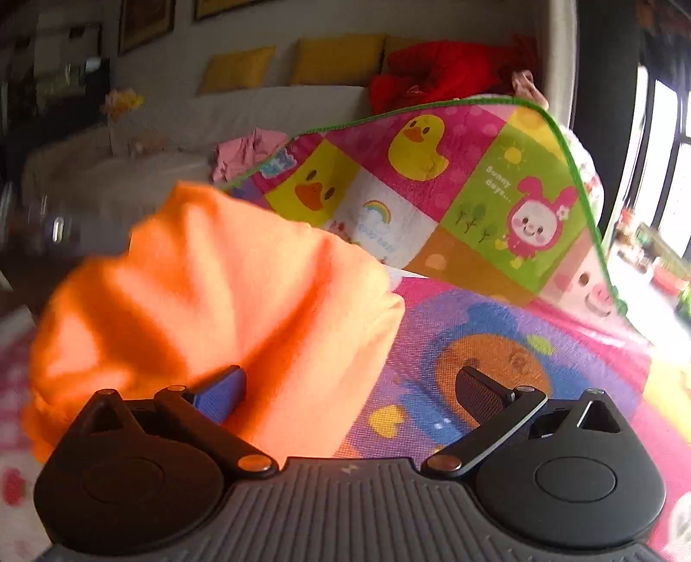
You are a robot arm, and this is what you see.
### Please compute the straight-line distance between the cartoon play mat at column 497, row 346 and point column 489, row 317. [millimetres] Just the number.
31

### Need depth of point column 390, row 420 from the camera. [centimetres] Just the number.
17.7

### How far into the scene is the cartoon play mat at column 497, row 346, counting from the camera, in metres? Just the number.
0.219

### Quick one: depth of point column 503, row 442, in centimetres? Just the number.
6.2

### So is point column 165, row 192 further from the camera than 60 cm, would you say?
Yep

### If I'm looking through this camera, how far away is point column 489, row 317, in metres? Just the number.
0.242

